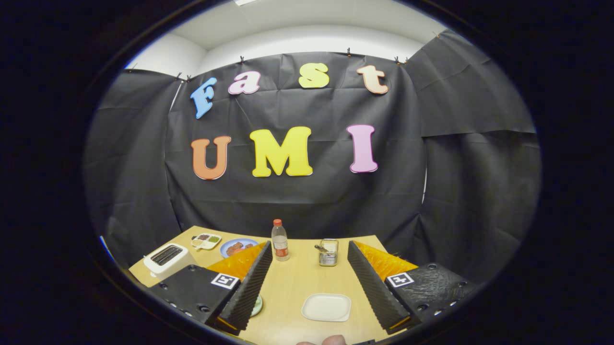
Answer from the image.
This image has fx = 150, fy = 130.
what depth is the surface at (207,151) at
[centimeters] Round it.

Maybe 86 centimeters.

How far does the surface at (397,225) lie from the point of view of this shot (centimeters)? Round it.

Looks like 85 centimeters.

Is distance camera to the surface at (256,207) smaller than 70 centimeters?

No

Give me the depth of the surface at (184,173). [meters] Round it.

0.83 meters.

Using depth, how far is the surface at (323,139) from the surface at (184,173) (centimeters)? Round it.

Somewhere around 100 centimeters.

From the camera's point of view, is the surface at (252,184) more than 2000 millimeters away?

No

